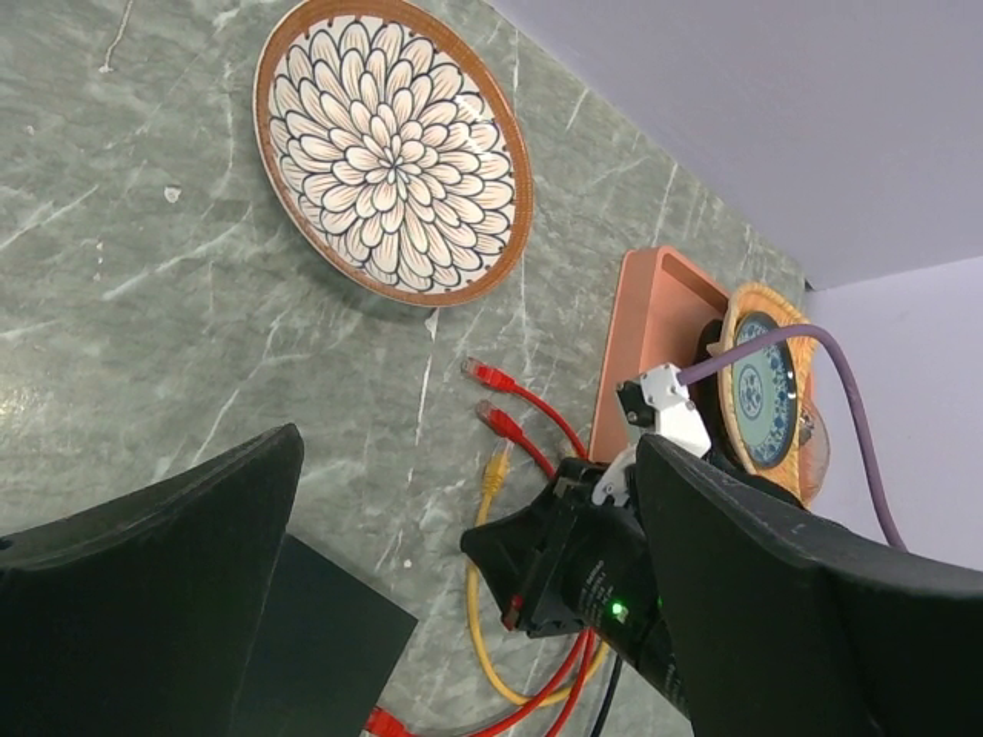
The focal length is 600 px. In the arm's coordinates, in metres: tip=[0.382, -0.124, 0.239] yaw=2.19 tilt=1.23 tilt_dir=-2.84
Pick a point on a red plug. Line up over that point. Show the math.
Red plug: at (486, 375)
Spot straight below the gripper: (198, 475)
Error right in the picture ≈ 0.187 m
Error up in the picture ≈ 0.082 m
Picture right, in the arm's axes = (cos(yaw), sin(yaw)) = (cos(2.19), sin(2.19)) = (-0.580, 0.814)
Picture up, in the arm's axes = (-sin(yaw), cos(yaw)) = (-0.814, -0.580)
Move = error right · picture right + error up · picture up = 0.187 · (-0.580, 0.814) + 0.082 · (-0.814, -0.580) = (-0.175, 0.105) m
New position = tip + move = (0.382, -0.124) + (-0.175, 0.105) = (0.207, -0.019) m
Distance to move = √((-0.175)² + 0.105²) = 0.204 m
Lined up already (within 0.02 m)? 0.204 ≥ 0.02, so no
